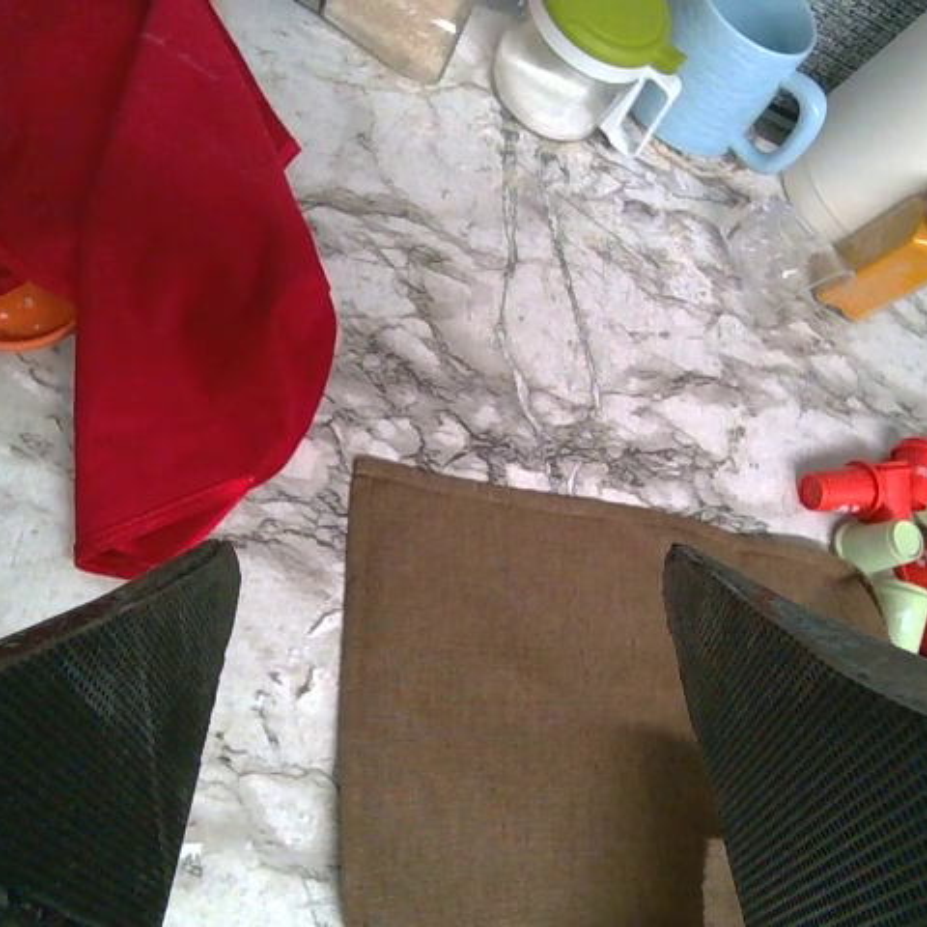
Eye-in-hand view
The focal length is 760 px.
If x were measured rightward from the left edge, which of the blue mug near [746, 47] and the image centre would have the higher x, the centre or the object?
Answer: the object
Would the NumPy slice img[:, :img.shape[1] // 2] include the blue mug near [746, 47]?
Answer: no
